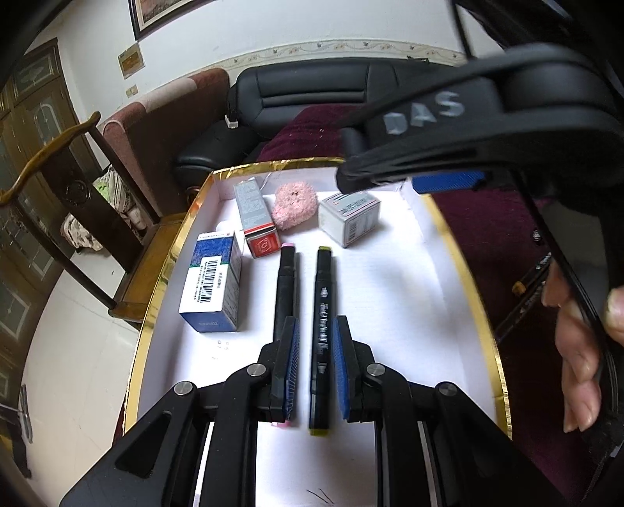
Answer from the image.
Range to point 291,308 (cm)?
About 17 centimetres.
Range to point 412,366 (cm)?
About 14 centimetres.
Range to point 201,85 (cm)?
About 99 centimetres.
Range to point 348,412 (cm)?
About 6 centimetres.
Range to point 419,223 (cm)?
About 22 centimetres.
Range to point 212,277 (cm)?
About 16 centimetres.
